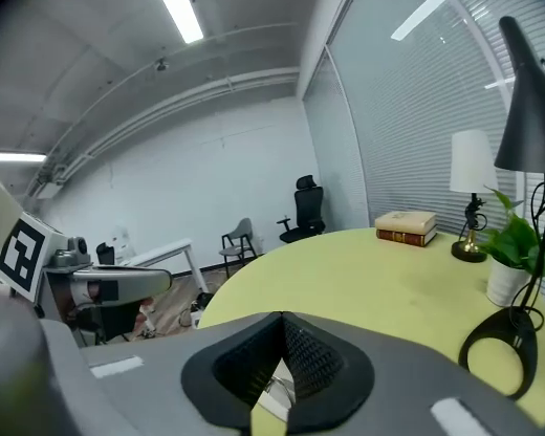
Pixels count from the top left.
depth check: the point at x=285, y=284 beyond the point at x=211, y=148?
No.

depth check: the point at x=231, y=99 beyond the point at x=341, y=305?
Yes.

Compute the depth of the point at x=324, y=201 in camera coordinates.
8 ft.

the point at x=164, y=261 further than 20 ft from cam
No.

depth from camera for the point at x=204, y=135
8 ft.

